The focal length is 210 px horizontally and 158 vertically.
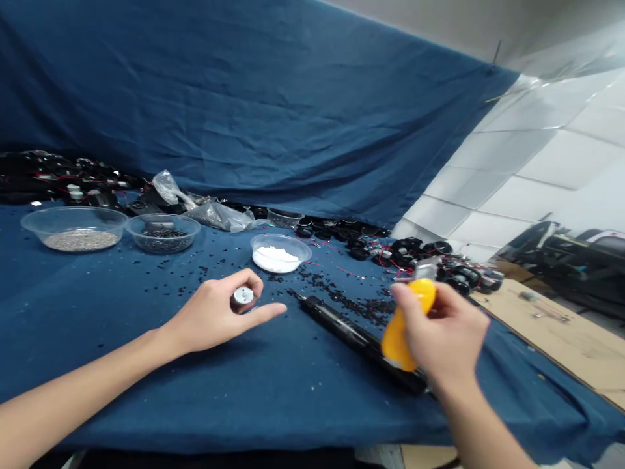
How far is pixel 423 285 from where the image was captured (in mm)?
244

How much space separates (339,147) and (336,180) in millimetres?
121

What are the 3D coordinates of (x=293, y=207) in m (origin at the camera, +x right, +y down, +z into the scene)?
(-0.068, -0.126, 0.716)

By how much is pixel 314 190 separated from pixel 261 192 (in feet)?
0.575

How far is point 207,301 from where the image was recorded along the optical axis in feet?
0.625

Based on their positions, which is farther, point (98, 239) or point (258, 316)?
point (98, 239)

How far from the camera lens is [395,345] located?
0.254 metres

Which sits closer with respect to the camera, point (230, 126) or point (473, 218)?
point (230, 126)

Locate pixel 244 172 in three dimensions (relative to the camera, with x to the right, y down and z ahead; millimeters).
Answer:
(-199, -241, 583)

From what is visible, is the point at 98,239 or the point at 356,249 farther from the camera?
the point at 356,249

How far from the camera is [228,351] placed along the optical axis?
0.253 metres

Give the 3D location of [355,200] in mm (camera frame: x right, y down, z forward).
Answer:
(142, -155, 752)

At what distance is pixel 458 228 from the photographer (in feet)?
2.319

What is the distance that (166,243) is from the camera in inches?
15.06

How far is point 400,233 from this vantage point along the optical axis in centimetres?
91.2

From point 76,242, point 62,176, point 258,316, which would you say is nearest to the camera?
point 258,316

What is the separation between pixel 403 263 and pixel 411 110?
21.46 inches

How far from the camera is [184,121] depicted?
0.470m

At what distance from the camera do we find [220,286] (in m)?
0.199

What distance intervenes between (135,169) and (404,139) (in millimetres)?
821

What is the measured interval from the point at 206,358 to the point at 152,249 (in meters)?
0.283

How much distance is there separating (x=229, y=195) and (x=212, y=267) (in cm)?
37.6

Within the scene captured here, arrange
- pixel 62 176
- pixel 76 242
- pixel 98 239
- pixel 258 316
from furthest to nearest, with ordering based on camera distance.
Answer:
pixel 62 176
pixel 98 239
pixel 76 242
pixel 258 316
